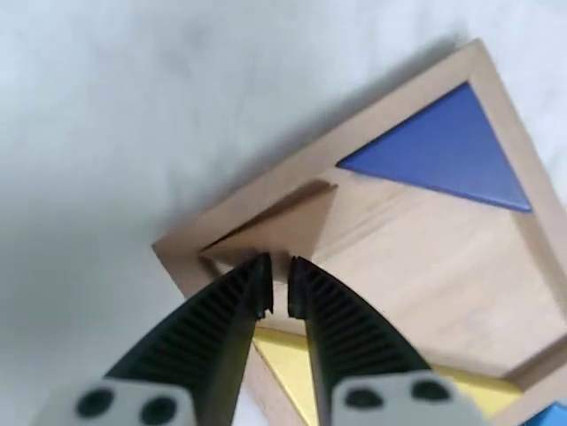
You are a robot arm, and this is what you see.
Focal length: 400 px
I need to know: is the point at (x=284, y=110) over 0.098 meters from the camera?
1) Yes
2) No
1) Yes
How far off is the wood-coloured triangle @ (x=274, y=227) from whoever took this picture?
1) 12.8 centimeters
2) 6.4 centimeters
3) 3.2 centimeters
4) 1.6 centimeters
1) 12.8 centimeters
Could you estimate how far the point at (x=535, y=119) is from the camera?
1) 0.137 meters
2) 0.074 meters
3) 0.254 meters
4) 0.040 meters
1) 0.137 meters
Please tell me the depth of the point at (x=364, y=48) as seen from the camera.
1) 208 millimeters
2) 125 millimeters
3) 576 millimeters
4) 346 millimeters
2) 125 millimeters
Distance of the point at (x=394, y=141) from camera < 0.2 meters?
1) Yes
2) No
1) Yes
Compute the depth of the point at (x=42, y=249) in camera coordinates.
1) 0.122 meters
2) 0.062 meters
1) 0.122 meters
